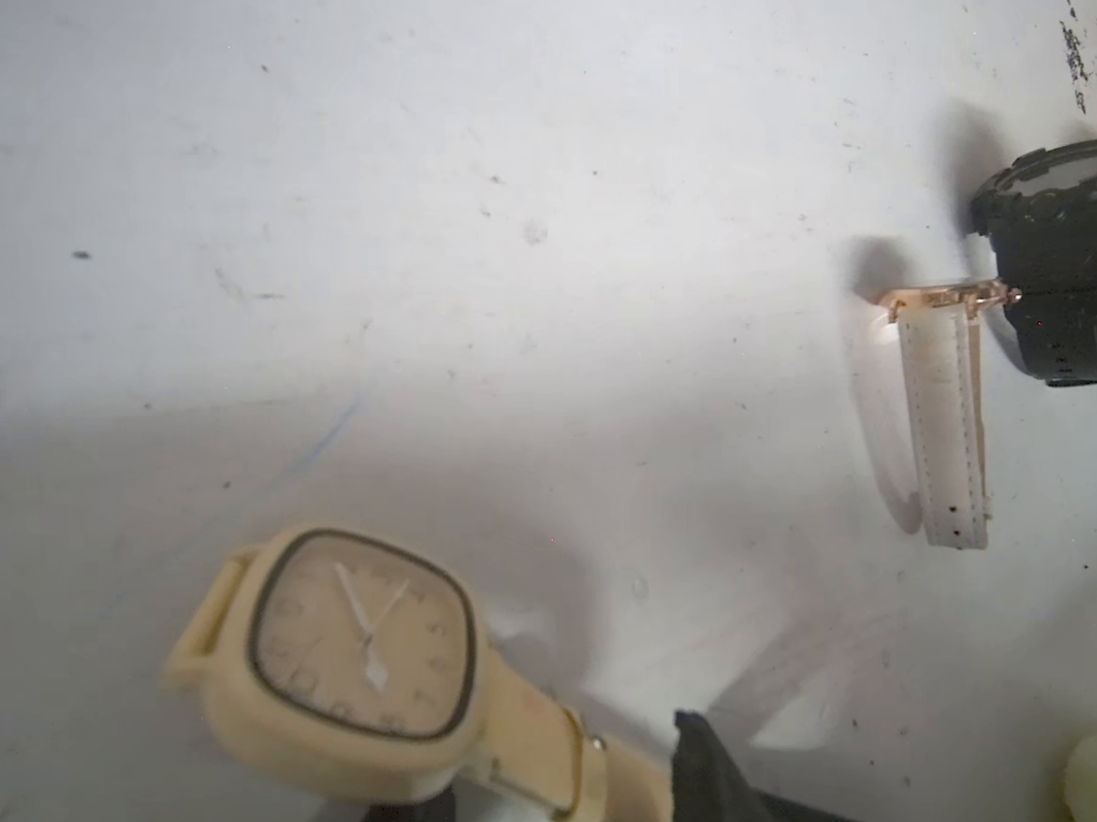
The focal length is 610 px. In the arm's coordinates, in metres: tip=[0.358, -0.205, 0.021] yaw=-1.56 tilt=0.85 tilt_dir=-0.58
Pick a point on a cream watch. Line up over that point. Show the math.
Cream watch: at (341, 714)
Spot straight below the gripper: (559, 743)
Gap right in the image ≈ -0.036 m
Gap up in the image ≈ 0.010 m
Image right, in the arm's axes = (cos(yaw), sin(yaw)) = (cos(-1.56), sin(-1.56)) = (0.011, -1.000)
Image up, in the arm's axes = (-sin(yaw), cos(yaw)) = (1.000, 0.011)
Move = gap right × image right + gap up × image up = -0.036 × (0.011, -1.000) + 0.010 × (1.000, 0.011) = (0.010, 0.036) m
Target = tip + move = (0.358, -0.205) + (0.010, 0.036) = (0.368, -0.169) m
Length of the move = √(0.010² + 0.036²) = 0.037 m
Lined up to begin with (within 0.02 m)? 0.037 ≥ 0.02, so no
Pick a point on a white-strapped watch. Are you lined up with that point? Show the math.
White-strapped watch: at (945, 421)
Spot straight below the gripper: (559, 743)
Gap right in the image ≈ 0.110 m
Gap up in the image ≈ 0.056 m
Image right, in the arm's axes = (cos(yaw), sin(yaw)) = (cos(-1.56), sin(-1.56)) = (0.011, -1.000)
Image up, in the arm's axes = (-sin(yaw), cos(yaw)) = (1.000, 0.011)
Move = gap right × image right + gap up × image up = 0.110 × (0.011, -1.000) + 0.056 × (1.000, 0.011) = (0.057, -0.109) m
Target = tip + move = (0.358, -0.205) + (0.057, -0.109) = (0.415, -0.314) m
Length of the move = √(0.057² + (-0.109)²) = 0.123 m
Lined up (within 0.02 m)? 0.123 ≥ 0.02, so no
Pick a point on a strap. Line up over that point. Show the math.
Strap: at (520, 741)
Spot straight below the gripper: (559, 743)
Gap right in the image ≈ -0.008 m
Gap up in the image ≈ 0.002 m
Image right, in the arm's axes = (cos(yaw), sin(yaw)) = (cos(-1.56), sin(-1.56)) = (0.011, -1.000)
Image up, in the arm's axes = (-sin(yaw), cos(yaw)) = (1.000, 0.011)
Move = gap right × image right + gap up × image up = -0.008 × (0.011, -1.000) + 0.002 × (1.000, 0.011) = (0.002, 0.008) m
Target = tip + move = (0.358, -0.205) + (0.002, 0.008) = (0.360, -0.197) m
Length of the move = √(0.002² + 0.008²) = 0.008 m
Lined up to begin with (within 0.02 m)? 0.008 < 0.02, so yes
